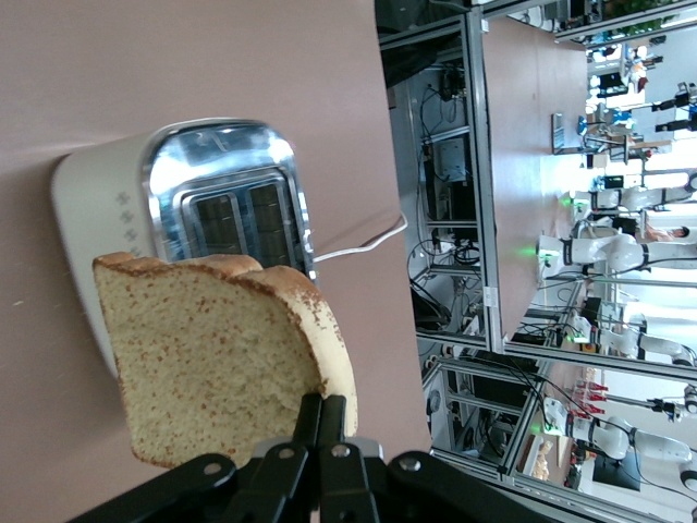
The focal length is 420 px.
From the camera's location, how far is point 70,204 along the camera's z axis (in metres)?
0.35

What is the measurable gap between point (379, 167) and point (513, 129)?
1.00 meters

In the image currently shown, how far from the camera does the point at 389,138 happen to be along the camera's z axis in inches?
33.88

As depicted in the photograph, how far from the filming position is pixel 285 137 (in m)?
0.62

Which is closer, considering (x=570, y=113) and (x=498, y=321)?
(x=498, y=321)

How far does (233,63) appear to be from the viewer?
542 mm

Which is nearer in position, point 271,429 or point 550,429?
point 271,429

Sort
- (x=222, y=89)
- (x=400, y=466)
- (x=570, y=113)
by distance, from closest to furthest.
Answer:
(x=400, y=466) < (x=222, y=89) < (x=570, y=113)

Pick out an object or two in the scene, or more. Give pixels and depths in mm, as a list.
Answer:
- toaster (222,207): 323 mm
- brown speckled bread (207,360): 177 mm

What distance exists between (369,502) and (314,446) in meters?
0.04

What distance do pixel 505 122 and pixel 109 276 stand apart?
156.7 cm

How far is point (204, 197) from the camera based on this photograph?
30.8cm

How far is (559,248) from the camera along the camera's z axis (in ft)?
6.52

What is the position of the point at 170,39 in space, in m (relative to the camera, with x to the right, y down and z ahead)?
(-0.203, -0.251, 0.469)

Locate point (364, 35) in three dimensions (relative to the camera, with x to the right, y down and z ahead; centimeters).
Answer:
(2.4, -42.0, 77.2)

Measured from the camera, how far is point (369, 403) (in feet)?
2.76

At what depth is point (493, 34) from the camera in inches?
54.25

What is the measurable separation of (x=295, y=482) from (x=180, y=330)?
102mm
